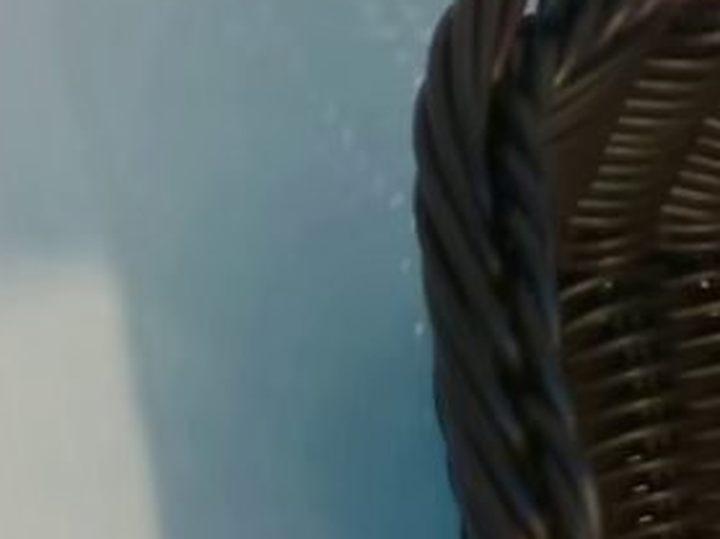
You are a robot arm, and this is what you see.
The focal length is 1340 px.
Point (524, 496) sits 0.093 m from the camera.
Comparing point (511, 252) and point (45, 338), the more distant object is point (45, 338).
Point (53, 423) sits 0.124 m from the camera.
The photo places point (607, 467) at a depth of 0.128 m.
Point (392, 174) sits 0.135 m from the camera.
Point (159, 187) has a depth from the camera of 0.129 m.
